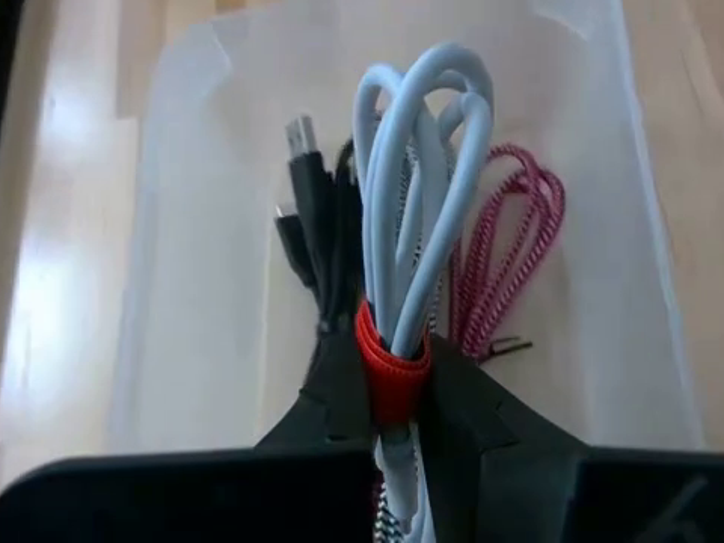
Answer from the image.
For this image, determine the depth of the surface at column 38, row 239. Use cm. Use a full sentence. The surface at column 38, row 239 lies at roughly 23 cm from the camera.
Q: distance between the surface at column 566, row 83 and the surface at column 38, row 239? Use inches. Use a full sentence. The direct distance between the surface at column 566, row 83 and the surface at column 38, row 239 works out to 9 in.
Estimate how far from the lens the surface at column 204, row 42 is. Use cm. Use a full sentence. The distance between the lens and the surface at column 204, row 42 is 24 cm.
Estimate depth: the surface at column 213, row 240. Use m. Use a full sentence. The camera sees the surface at column 213, row 240 at a depth of 0.20 m.
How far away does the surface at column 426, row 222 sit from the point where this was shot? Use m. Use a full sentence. Measured from the camera, the surface at column 426, row 222 is 0.08 m away.
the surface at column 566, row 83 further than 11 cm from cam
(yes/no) Yes
